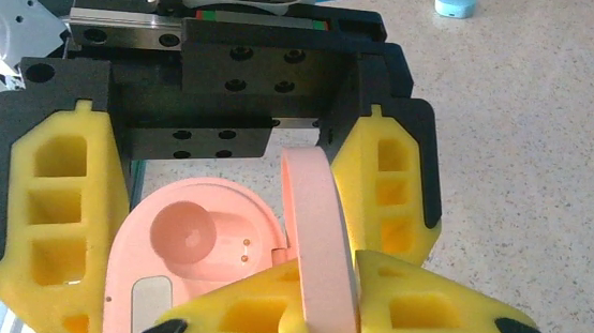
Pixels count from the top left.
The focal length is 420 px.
how much do we translate the arm in the plane normal to the approach direction to target the upright lid at pixel x=317, y=242
(A) 0 cm to the left; 2 cm up (B) 0 cm to the left; 2 cm down
=> A
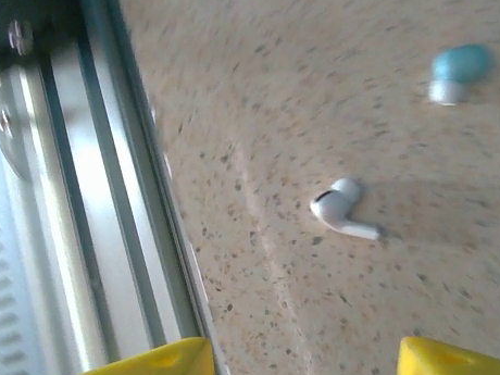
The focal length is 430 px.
how much do we translate the arm in the plane normal to the approach direction to target the blue earbud at pixel x=460, y=72
(A) 6 cm to the left; 4 cm down (B) 6 cm to the right; 4 cm down (C) 6 cm to the right; 4 cm up (D) 6 cm to the left; 4 cm up
=> C
